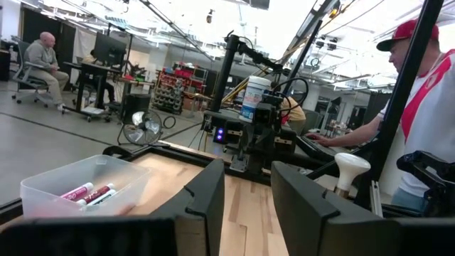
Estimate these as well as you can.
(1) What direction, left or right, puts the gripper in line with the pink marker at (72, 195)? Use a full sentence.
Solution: From the hand's current position, the pink marker at (72, 195) is to the left.
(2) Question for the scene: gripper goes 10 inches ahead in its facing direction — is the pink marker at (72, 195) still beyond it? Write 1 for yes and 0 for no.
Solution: 0
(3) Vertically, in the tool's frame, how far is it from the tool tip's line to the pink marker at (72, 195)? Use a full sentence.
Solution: The vertical component of the pink marker at (72, 195)'s offset from the gripper axis, in the wrist image, is 6.0 inches down.
